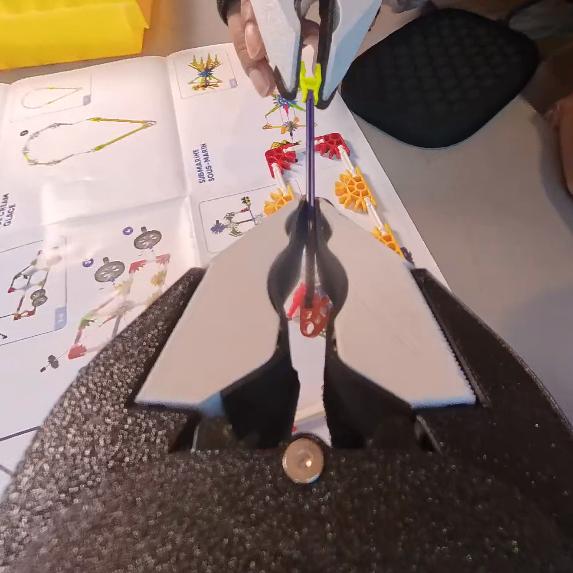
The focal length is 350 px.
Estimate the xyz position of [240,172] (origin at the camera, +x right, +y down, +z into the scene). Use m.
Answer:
(-0.035, -0.091, 0.265)

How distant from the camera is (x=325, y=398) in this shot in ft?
0.626

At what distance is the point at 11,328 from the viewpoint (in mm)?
228

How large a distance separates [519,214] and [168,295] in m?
0.242

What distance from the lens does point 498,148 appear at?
0.829ft

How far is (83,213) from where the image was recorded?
0.849 feet

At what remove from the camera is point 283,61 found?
140 millimetres

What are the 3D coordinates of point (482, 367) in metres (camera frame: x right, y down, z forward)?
(0.040, 0.016, 0.071)

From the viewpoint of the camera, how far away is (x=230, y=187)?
0.260 meters

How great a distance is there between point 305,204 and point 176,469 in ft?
0.301

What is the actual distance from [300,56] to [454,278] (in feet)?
0.516

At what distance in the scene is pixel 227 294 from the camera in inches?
3.57

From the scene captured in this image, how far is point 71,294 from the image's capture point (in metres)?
0.234

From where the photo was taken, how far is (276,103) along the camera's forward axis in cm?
29.2

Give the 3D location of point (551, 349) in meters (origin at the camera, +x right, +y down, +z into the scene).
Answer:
(0.151, 0.034, 0.193)

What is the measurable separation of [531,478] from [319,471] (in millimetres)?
33
